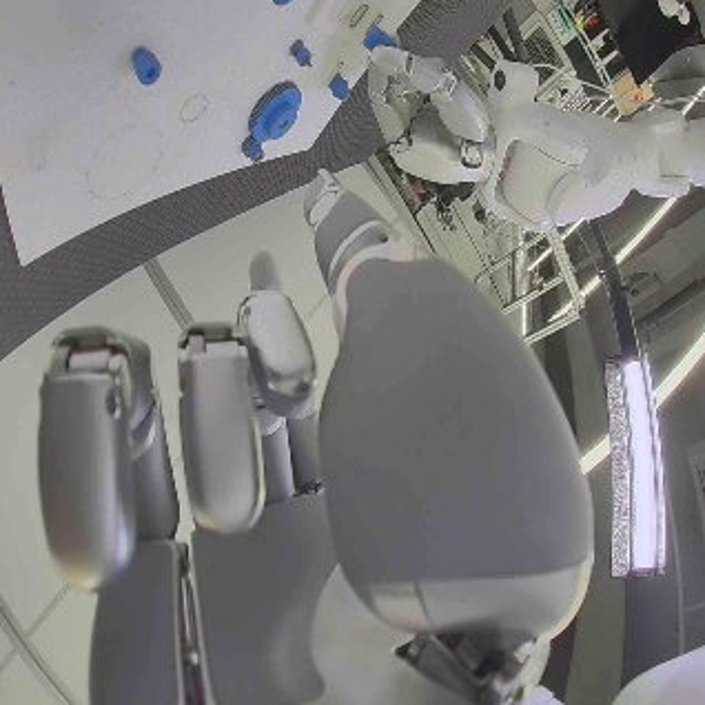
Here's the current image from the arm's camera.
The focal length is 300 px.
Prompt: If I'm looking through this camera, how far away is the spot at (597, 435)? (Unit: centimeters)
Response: 206.5 cm

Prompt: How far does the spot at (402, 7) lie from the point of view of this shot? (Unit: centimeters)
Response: 23.6 cm

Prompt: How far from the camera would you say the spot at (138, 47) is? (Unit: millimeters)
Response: 97 mm

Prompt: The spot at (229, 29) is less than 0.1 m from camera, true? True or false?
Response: False

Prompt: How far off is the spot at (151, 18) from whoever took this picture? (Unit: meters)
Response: 0.090 m

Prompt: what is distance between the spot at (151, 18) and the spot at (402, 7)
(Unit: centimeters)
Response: 27.3 cm

